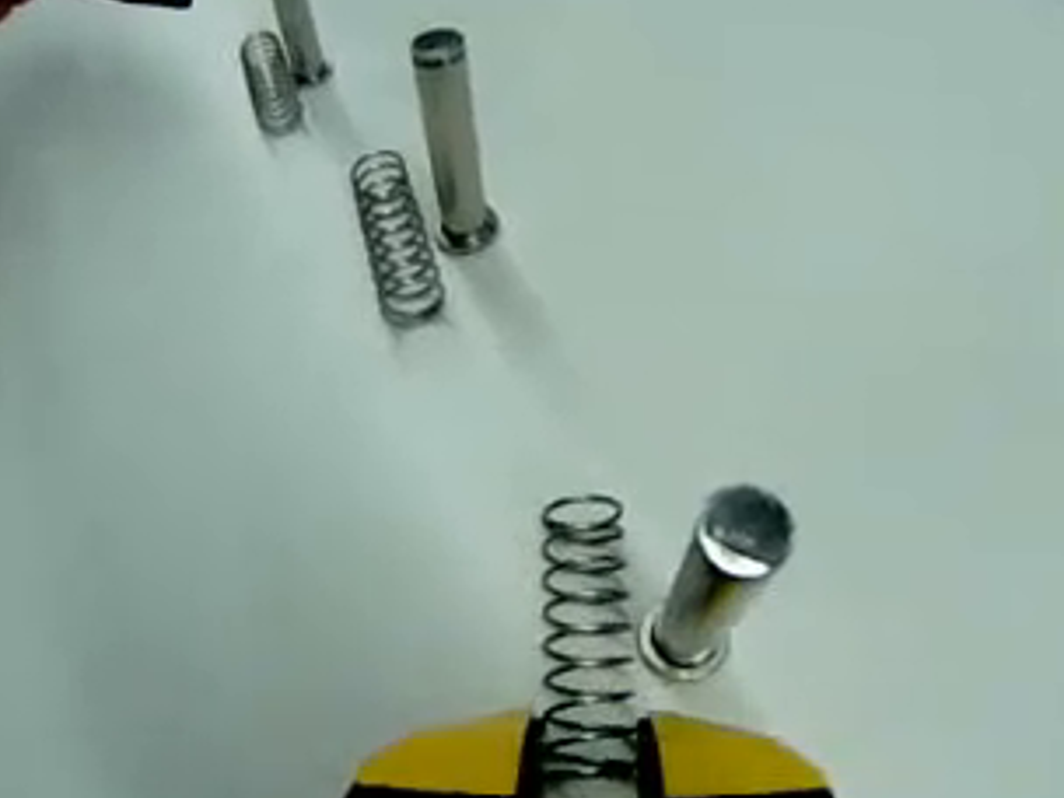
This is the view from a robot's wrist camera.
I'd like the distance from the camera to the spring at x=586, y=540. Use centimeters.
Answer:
14.0 centimeters
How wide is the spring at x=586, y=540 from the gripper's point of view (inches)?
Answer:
0.6 inches
